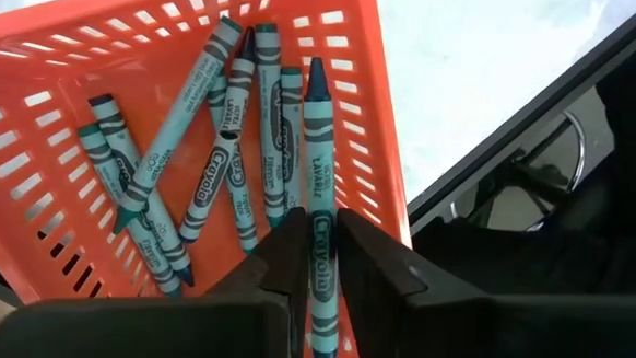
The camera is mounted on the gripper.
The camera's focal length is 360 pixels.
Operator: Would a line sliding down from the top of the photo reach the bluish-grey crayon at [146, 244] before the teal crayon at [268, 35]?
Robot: No.
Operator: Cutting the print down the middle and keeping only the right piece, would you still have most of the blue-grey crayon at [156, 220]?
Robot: No.
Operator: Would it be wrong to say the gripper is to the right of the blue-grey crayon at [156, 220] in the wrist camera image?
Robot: No.
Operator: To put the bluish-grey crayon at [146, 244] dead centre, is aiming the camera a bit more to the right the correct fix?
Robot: No.
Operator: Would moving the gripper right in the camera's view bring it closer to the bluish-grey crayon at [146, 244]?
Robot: No.
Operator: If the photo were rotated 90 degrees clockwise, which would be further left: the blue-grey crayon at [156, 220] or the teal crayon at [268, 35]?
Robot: The blue-grey crayon.
